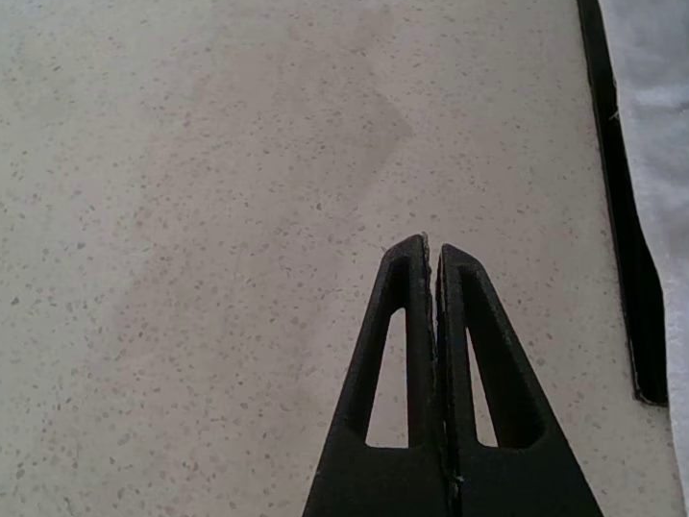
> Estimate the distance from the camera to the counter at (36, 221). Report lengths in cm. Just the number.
33
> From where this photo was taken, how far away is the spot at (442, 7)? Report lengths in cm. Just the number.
44
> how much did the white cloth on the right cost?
can't tell from a photo
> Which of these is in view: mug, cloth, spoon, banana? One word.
cloth
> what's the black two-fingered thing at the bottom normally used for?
It's a gripper, used for grasping and picking up objects.
